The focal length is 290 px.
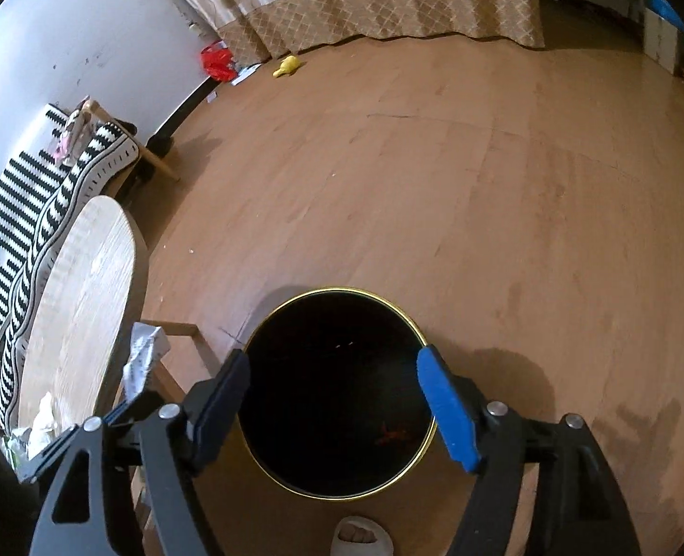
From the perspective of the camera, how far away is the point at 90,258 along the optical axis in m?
0.257

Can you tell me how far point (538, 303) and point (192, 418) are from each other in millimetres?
579

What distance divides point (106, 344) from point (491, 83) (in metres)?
1.165

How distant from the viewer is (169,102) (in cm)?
147.3

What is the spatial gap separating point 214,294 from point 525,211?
2.758ft

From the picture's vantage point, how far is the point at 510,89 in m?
0.688

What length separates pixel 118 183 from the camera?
2.837ft

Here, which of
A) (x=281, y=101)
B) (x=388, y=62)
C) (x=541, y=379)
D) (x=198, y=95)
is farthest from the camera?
(x=198, y=95)

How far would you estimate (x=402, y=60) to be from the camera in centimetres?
94.9

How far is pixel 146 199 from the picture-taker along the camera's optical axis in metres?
1.267

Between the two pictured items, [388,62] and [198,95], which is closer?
[388,62]

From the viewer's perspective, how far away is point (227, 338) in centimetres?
69.2

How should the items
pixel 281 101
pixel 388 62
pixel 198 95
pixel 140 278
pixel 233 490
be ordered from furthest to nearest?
pixel 198 95, pixel 281 101, pixel 388 62, pixel 233 490, pixel 140 278

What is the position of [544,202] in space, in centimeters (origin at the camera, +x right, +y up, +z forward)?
(47.0, 17.5, 52.5)

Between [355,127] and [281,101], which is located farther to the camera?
[281,101]

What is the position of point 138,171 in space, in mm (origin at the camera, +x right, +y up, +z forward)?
(-1192, 629, 1286)

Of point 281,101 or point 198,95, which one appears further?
point 198,95

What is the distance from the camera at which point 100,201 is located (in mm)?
340

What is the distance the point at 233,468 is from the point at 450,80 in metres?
1.369

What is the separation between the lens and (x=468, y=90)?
746 millimetres

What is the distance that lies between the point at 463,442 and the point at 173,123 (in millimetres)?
2252

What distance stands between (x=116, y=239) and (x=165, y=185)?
1.276 m

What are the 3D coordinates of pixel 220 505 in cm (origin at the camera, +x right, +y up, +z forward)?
(-30.6, -58.0, 50.6)
